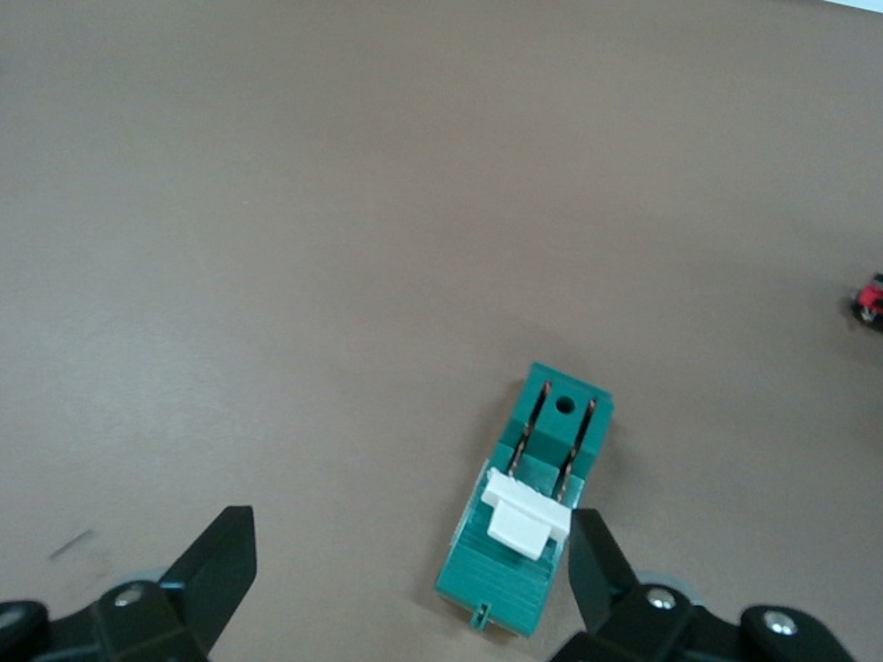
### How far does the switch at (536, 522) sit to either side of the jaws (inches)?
Maybe 1.8 inches right.

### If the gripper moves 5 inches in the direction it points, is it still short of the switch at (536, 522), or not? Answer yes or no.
No.

